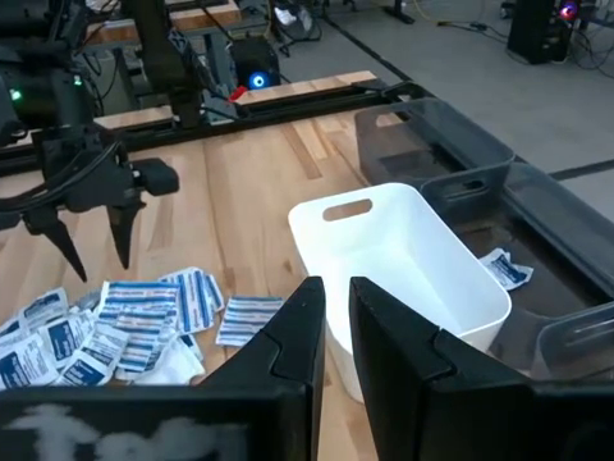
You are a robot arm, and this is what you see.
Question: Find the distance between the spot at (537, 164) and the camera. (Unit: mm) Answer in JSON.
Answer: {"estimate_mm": 2145}

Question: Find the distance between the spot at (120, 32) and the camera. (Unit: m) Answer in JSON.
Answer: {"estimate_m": 1.544}

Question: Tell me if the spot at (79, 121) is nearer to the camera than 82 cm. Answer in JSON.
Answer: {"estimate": true}

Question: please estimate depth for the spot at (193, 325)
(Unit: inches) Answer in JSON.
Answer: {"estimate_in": 16.4}

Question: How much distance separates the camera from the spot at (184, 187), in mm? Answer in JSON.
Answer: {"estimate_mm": 630}

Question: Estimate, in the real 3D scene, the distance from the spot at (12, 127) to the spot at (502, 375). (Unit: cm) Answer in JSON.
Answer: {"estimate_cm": 38.6}

